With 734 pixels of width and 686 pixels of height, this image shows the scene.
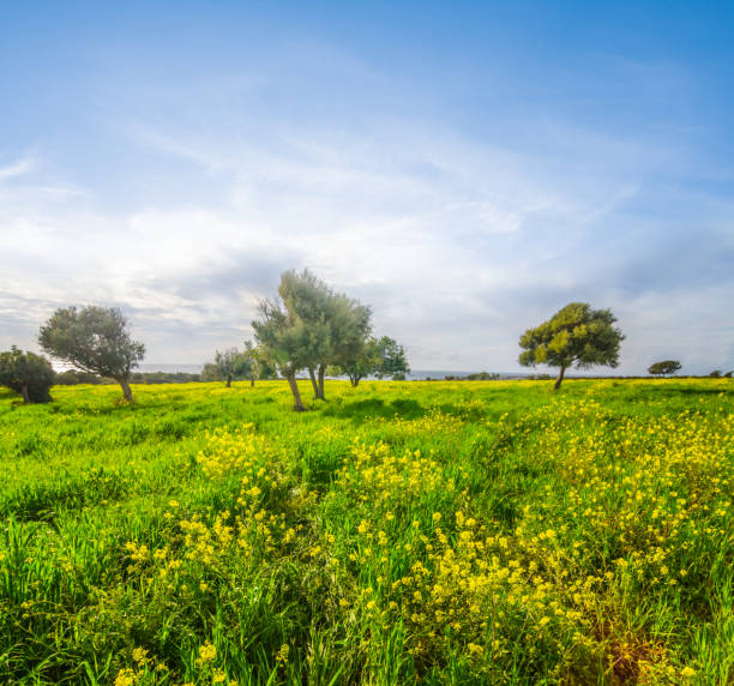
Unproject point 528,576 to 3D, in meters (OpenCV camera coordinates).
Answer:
(1.86, 2.69, 3.35)

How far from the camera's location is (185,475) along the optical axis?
5707mm

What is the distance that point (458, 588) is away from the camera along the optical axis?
8.73 feet

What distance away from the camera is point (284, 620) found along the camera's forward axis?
102 inches

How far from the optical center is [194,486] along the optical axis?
489 cm

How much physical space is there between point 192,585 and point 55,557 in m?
1.66

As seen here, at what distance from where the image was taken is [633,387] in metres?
24.1

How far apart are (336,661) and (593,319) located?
37470mm

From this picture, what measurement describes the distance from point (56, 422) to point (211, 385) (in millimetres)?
44201

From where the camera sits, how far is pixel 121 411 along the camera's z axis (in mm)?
16016

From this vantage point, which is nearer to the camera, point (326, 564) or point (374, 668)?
point (374, 668)

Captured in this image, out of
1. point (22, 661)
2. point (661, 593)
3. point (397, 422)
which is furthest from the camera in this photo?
point (397, 422)

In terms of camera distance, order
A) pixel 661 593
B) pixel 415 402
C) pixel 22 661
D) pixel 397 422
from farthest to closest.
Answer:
pixel 415 402 → pixel 397 422 → pixel 661 593 → pixel 22 661

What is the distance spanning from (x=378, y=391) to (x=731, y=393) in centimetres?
2484

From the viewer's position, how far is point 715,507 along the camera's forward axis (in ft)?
14.6

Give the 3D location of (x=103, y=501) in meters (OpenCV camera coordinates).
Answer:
(-4.16, 2.51, 4.59)

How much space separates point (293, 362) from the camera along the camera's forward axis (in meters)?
17.9

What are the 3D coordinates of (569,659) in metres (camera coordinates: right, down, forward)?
(1.65, 2.59, 2.38)

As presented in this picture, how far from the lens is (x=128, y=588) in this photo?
2627 mm

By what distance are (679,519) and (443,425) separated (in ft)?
19.7

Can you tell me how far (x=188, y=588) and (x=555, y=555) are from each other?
403 cm

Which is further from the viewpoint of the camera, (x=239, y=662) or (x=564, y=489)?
(x=564, y=489)

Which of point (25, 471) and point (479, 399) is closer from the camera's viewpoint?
point (25, 471)
